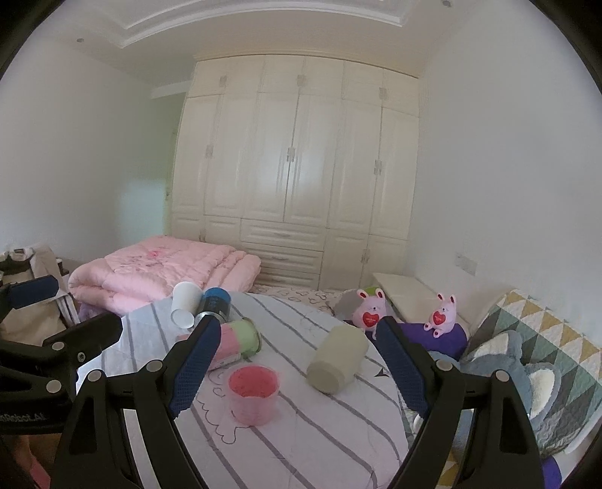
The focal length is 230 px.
Depth reading at the pale green cup at pixel 337,358 (cm)? Answer: 31.2 cm
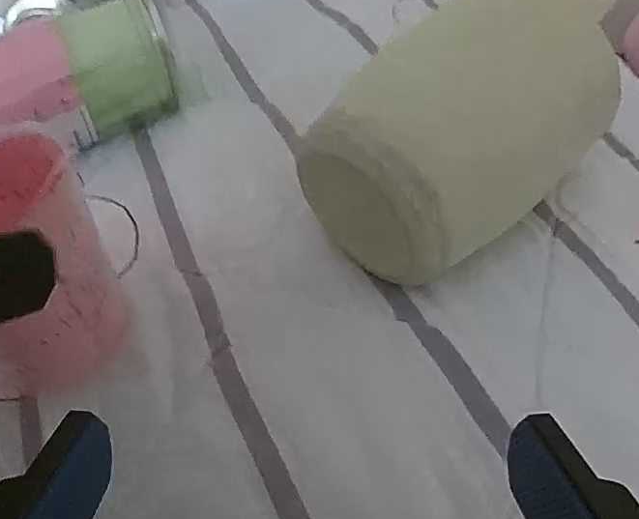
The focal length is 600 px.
Depth reading at the spot at pixel 383,380 (cm)? Answer: 17.2 cm
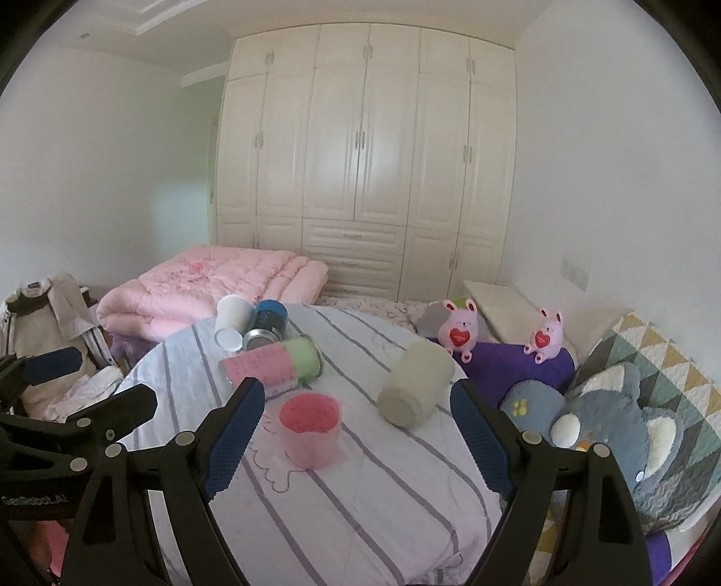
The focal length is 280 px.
Depth reading at the blue-and-black cup at pixel 265,325 (cm)? Answer: 41.4 cm
